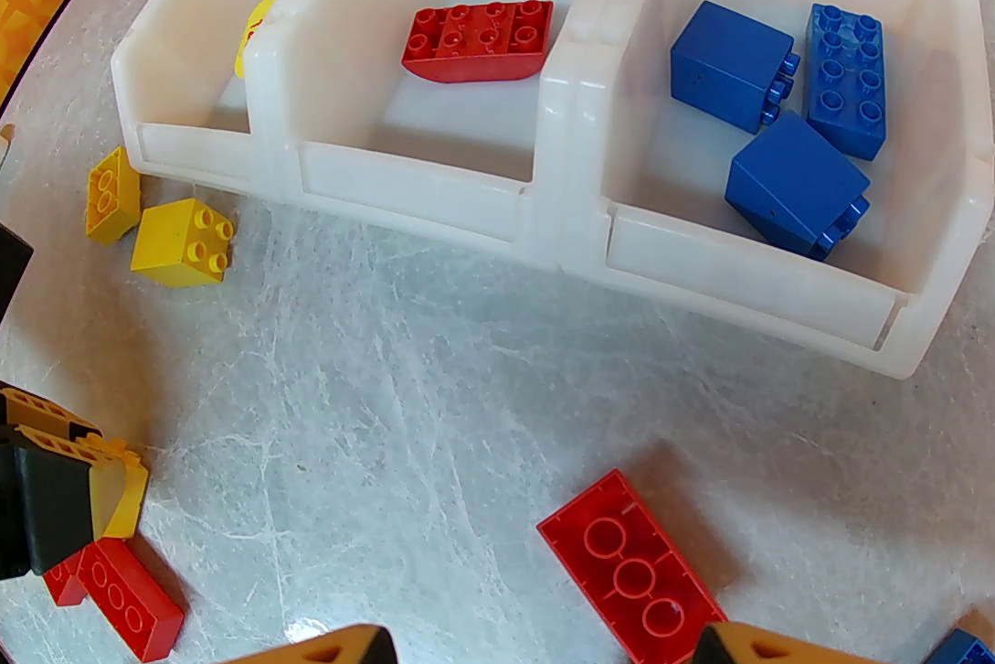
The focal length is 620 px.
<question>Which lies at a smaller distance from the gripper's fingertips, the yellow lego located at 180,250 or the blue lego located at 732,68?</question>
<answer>blue lego</answer>
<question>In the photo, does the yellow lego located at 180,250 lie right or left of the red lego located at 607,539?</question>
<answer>left</answer>
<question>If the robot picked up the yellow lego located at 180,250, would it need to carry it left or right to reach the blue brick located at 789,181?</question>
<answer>right</answer>
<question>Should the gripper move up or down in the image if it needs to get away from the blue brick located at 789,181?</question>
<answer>down</answer>
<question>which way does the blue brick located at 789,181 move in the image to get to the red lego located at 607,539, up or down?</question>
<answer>down</answer>
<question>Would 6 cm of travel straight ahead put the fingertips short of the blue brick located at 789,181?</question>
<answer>Yes</answer>
